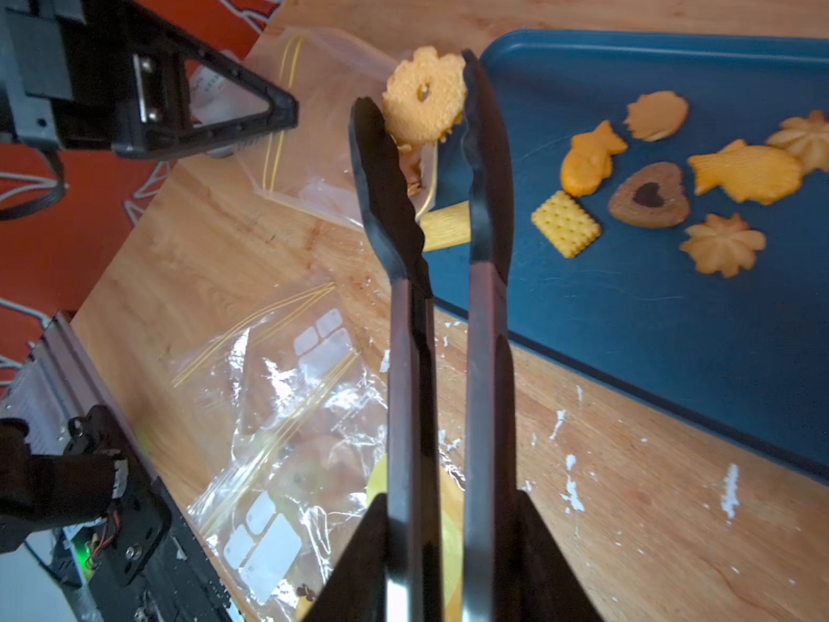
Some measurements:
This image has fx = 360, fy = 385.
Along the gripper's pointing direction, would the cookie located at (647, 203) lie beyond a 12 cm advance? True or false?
true

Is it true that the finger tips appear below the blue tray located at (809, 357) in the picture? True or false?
true

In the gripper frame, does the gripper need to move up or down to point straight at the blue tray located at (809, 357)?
down

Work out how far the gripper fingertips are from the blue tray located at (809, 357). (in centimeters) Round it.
about 25 cm

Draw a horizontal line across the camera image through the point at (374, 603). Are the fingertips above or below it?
above

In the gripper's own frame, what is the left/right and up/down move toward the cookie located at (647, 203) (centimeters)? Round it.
right 14 cm; up 4 cm

